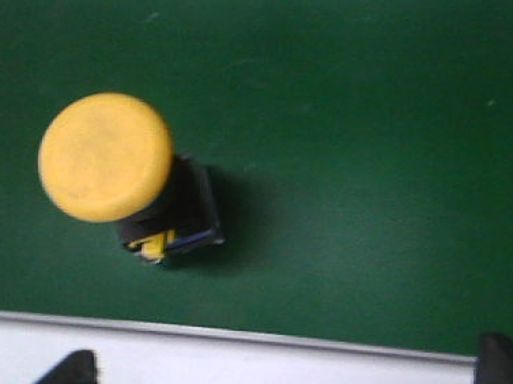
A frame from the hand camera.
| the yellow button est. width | 1.5 inches |
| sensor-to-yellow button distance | 7.2 inches |
